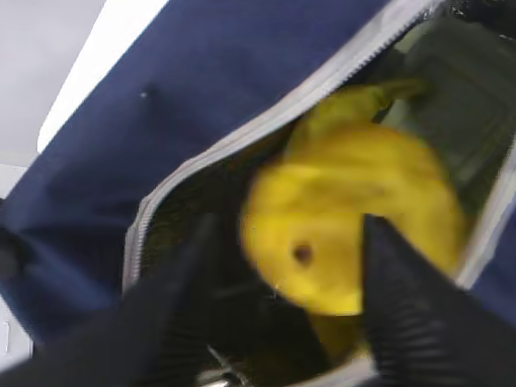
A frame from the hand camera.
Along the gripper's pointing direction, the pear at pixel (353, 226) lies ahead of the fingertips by 4.9 cm.
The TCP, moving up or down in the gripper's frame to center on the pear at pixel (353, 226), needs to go 2.7 cm down.
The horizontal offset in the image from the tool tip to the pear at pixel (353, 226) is 2.6 cm right.
